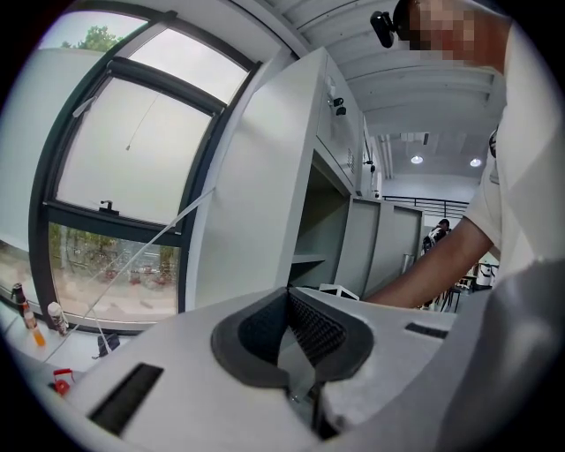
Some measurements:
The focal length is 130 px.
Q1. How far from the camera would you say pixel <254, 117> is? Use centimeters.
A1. Maybe 37.5 cm.

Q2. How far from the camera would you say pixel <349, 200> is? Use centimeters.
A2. Maybe 40.3 cm.

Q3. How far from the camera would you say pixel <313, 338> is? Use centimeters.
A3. Maybe 7.1 cm.

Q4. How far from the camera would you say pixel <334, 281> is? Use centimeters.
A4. Maybe 39.8 cm.

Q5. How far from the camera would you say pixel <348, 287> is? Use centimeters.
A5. Maybe 37.0 cm.

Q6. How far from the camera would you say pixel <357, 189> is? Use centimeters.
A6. Maybe 42.8 cm.

